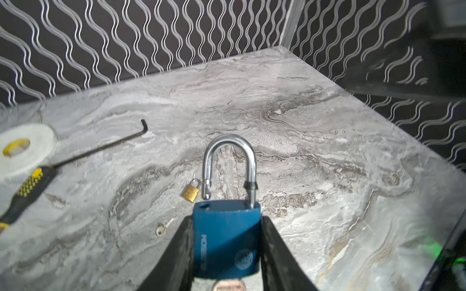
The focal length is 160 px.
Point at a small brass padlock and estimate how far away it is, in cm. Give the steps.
Location: (190, 194)
Endpoints: (187, 199), (198, 179)
Apparent span = sqrt((198 - 187)^2 + (199 - 179)^2) = 23 px
Actual span ≈ 4.4 cm
Distance from the camera = focal length * actual span / apparent span = 160 * 4.4 / 23 = 30.6 cm
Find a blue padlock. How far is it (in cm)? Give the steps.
Location: (225, 220)
Endpoints: (193, 208), (259, 205)
Apparent span = sqrt((259 - 193)^2 + (208 - 205)^2) = 66 px
Actual span ≈ 3.6 cm
Distance from the camera = focal length * actual span / apparent span = 160 * 3.6 / 66 = 8.7 cm
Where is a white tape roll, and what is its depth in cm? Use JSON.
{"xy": [39, 140], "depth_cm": 34.6}
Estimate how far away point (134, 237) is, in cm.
26.7
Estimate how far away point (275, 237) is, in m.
0.076
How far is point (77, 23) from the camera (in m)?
0.399
